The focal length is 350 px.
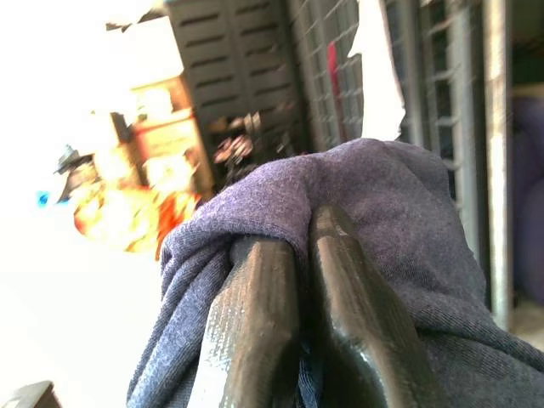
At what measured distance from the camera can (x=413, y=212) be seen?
4.42 inches

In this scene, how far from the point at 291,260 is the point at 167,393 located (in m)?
0.040

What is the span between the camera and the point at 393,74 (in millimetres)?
1091

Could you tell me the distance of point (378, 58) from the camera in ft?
3.543

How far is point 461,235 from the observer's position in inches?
5.09

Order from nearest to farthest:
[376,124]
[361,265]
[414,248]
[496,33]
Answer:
[361,265], [414,248], [496,33], [376,124]

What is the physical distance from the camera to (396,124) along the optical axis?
1.106 meters

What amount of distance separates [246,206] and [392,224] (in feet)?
0.164

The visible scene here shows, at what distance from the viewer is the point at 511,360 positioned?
8.1 cm

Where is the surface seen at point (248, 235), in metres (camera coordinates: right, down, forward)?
(-0.005, 0.008, 0.080)

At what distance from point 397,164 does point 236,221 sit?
0.247 feet

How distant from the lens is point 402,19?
3.283 ft

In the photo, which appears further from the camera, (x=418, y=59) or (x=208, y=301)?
(x=418, y=59)

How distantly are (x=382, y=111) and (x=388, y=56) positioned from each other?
171 mm

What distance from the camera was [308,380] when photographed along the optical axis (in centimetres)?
7.0

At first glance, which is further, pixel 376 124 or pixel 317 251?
pixel 376 124

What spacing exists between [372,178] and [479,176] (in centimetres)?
110.1

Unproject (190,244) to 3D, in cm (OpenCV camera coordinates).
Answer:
(-2.0, 1.1, 8.8)

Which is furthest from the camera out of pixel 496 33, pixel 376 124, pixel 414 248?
pixel 376 124

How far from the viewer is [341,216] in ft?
0.280

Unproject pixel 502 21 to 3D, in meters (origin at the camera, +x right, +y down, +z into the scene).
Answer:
(0.598, -0.457, 0.884)

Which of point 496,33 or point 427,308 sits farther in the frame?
point 496,33

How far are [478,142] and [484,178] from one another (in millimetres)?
119
